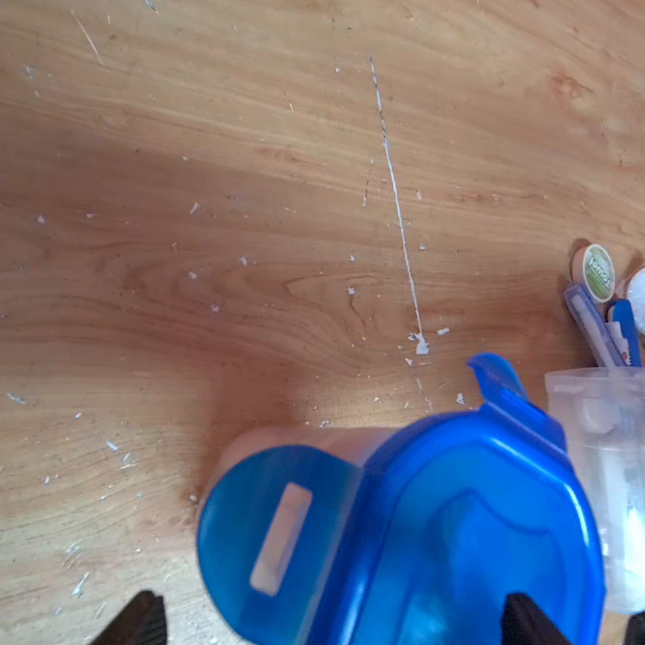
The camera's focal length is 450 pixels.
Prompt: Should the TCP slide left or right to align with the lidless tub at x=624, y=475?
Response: right

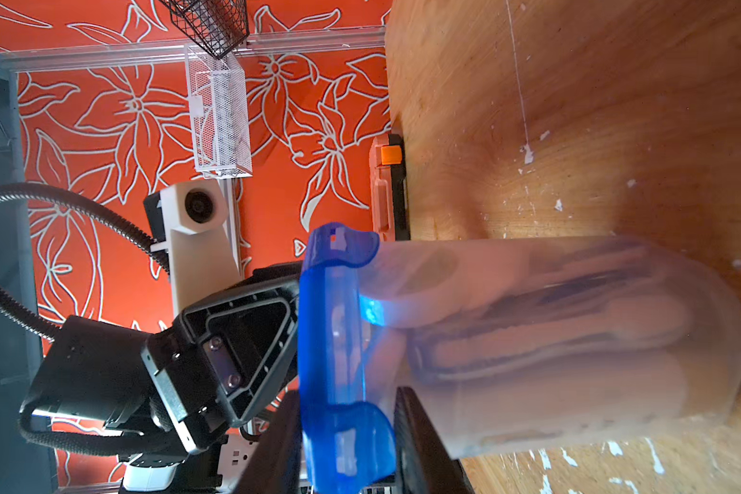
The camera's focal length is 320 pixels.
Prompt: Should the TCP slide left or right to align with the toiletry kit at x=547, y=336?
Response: right

